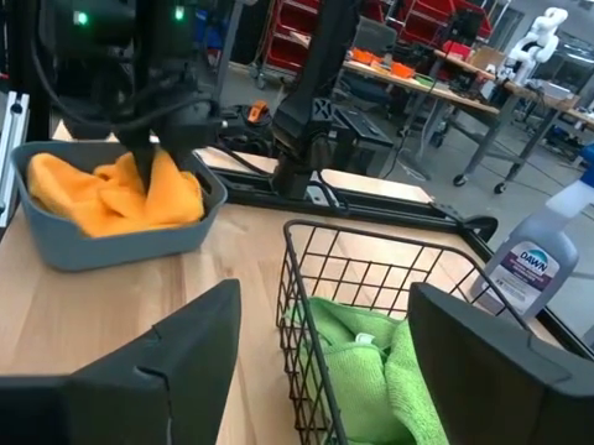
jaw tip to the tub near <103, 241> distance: 33.4 cm
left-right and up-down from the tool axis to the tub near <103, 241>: 19.1 cm to the left and 9.4 cm down
